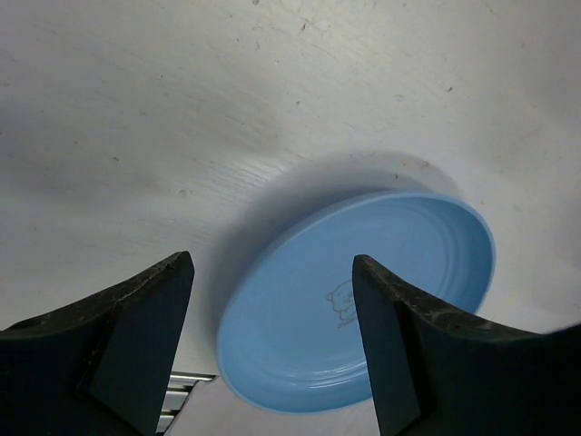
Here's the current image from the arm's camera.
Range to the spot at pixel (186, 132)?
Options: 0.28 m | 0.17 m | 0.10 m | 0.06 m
0.17 m
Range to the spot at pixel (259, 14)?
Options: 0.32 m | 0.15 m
0.15 m
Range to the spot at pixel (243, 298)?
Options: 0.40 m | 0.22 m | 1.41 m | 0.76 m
0.22 m
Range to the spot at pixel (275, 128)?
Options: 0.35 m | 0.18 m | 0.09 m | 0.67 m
0.18 m
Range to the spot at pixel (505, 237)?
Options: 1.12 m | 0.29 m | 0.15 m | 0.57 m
0.29 m
